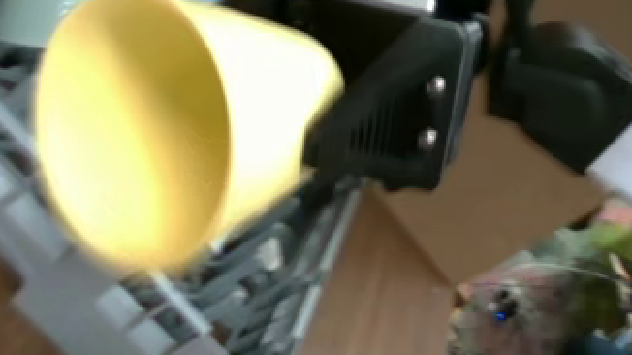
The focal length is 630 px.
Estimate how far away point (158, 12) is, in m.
0.159
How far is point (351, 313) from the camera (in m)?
0.761
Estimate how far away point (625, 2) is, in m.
0.826
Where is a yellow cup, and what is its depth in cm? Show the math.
Location: (187, 88)
Opposite edges: (35, 92), (300, 180)
Size in pixels = √((300 − 35)² + (180 − 92)²) = 279 px
Physical size ≈ 7.5 cm
Depth = focal length × physical size / size in pixels = 630 × 7.5 / 279 = 16.9 cm
